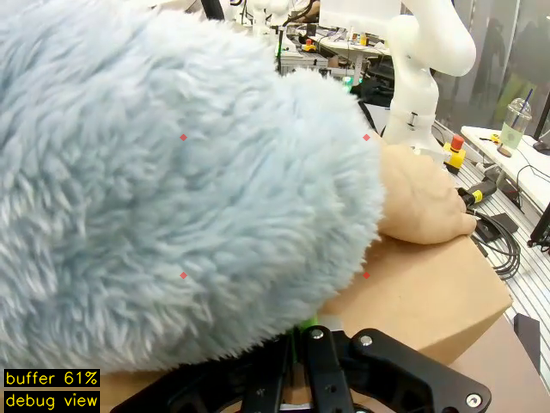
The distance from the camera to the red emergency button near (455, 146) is 78 cm.
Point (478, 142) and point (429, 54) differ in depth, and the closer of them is point (429, 54).
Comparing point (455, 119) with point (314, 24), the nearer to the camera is point (314, 24).
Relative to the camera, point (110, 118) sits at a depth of 6 cm.
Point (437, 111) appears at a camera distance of 328 cm.
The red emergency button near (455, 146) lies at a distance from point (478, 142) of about 17 cm.
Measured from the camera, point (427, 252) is 20 cm away.
